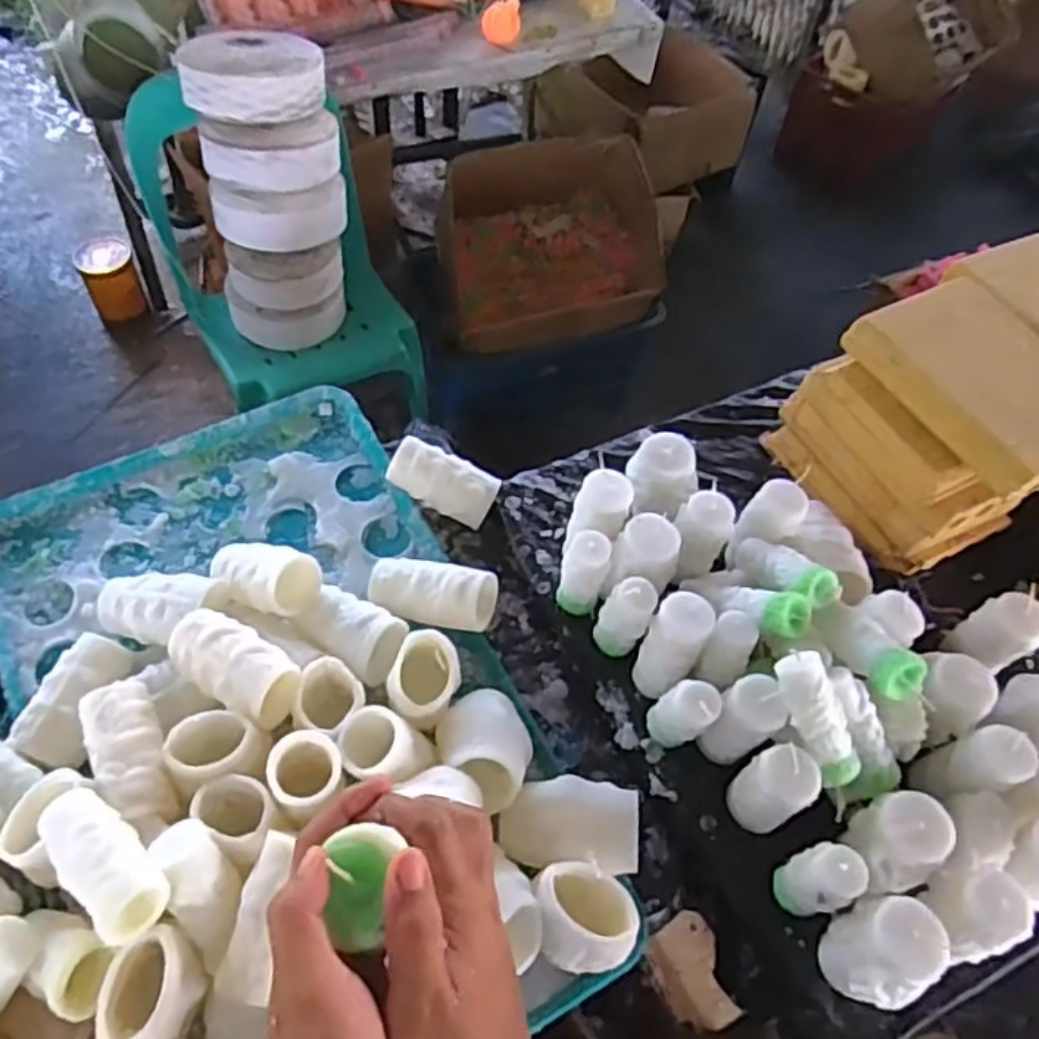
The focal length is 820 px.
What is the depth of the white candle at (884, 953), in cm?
61.0
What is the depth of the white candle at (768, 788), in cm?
67.3
